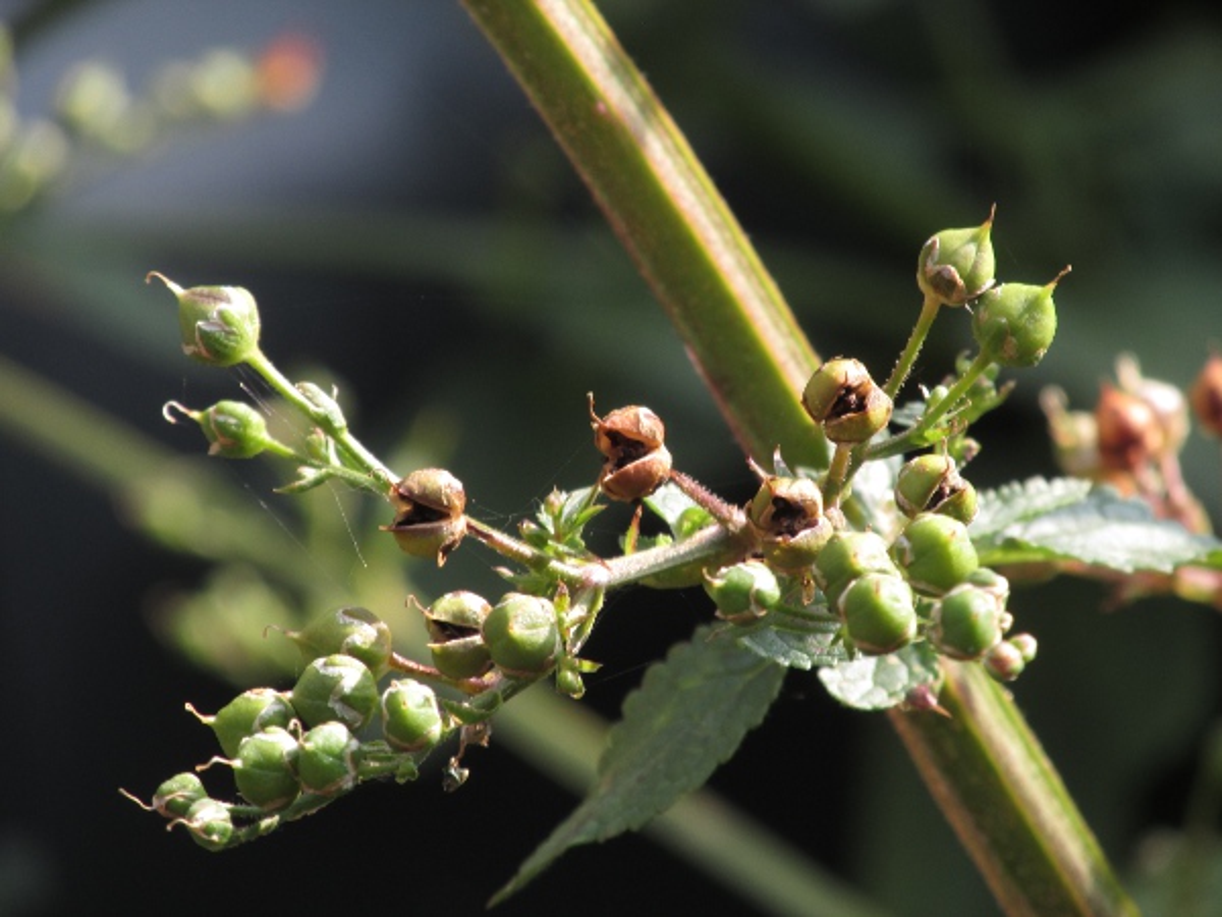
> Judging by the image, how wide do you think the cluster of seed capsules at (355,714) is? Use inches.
0.4 in.
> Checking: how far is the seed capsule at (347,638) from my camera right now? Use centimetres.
16.2 cm.
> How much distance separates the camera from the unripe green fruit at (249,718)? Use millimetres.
158 mm.
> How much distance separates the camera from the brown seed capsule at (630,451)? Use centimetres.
16.1 cm.
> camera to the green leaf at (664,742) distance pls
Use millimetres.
171 mm.
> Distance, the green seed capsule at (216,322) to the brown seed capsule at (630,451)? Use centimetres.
2.9 cm.
